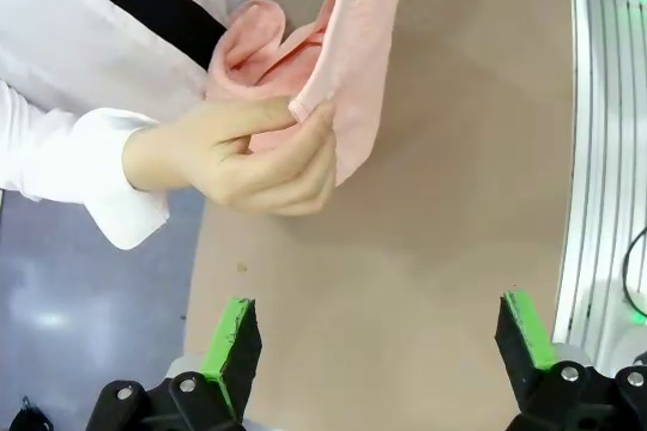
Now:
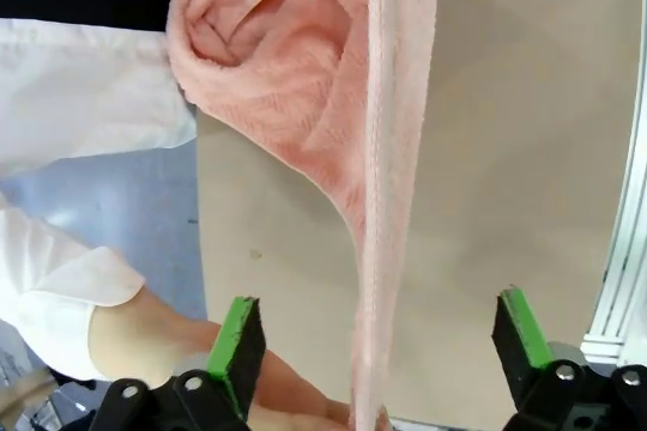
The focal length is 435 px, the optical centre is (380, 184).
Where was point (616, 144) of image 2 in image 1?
[558, 167]
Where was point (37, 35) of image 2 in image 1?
[127, 26]
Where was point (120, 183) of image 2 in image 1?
[121, 270]
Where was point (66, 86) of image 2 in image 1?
[130, 72]
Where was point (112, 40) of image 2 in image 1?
[173, 57]
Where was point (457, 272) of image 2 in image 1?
[420, 284]
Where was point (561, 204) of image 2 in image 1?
[513, 219]
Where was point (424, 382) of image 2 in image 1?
[386, 407]
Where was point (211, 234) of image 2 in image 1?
[207, 247]
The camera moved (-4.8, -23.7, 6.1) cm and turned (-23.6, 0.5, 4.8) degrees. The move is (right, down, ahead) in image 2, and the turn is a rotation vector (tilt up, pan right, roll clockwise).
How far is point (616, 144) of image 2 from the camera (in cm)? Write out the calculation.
Same point in image 1: (558, 167)
Lens distortion: too large to triangulate
Estimated depth ~ 48.2 cm
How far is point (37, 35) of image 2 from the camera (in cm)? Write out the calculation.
Same point in image 1: (127, 26)
Lens distortion: too large to triangulate
Estimated depth ~ 32.9 cm
